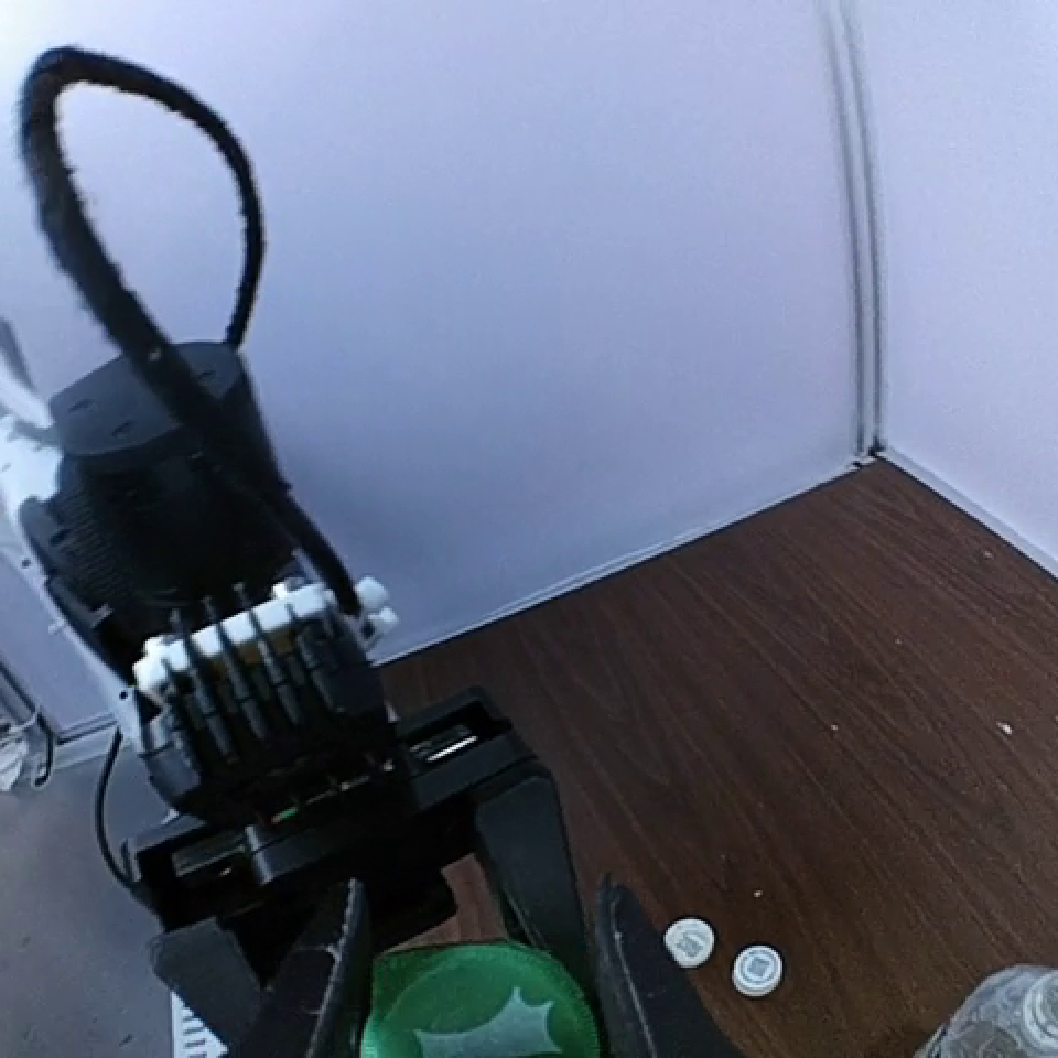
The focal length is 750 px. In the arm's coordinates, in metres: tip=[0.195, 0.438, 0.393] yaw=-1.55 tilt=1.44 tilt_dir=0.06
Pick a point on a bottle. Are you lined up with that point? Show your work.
Bottle: pixel (1034, 1012)
Going straight down, the gripper lands: below the image
Error right in the image ≈ 0.158 m
Error up in the image ≈ 0.008 m
Image right, in the arm's axes = (cos(yaw), sin(yaw)) = (cos(-1.55), sin(-1.55)) = (0.021, -1.000)
Image up, in the arm's axes = (-sin(yaw), cos(yaw)) = (1.000, 0.021)
Move = error right × image right + error up × image up = 0.158 × (0.021, -1.000) + 0.008 × (1.000, 0.021) = (0.011, -0.158) m
New position = tip + move = (0.195, 0.438) + (0.011, -0.158) = (0.206, 0.280) m
Length of the move = √(0.011² + (-0.158)²) = 0.158 m
Lined up (within 0.02 m)? 0.158 ≥ 0.02, so no
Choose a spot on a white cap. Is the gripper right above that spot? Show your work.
White cap: pixel (759, 964)
Going straight down, the gripper lands: below the image
Error right in the image ≈ 0.085 m
Error up in the image ≈ 0.133 m
Image right, in the arm's axes = (cos(yaw), sin(yaw)) = (cos(-1.55), sin(-1.55)) = (0.021, -1.000)
Image up, in the arm's axes = (-sin(yaw), cos(yaw)) = (1.000, 0.021)
Move = error right × image right + error up × image up = 0.085 × (0.021, -1.000) + 0.133 × (1.000, 0.021) = (0.135, -0.082) m
New position = tip + move = (0.195, 0.438) + (0.135, -0.082) = (0.330, 0.356) m
Length of the move = √(0.135² + (-0.082)²) = 0.158 m
Lined up (within 0.02 m)? 0.158 ≥ 0.02, so no
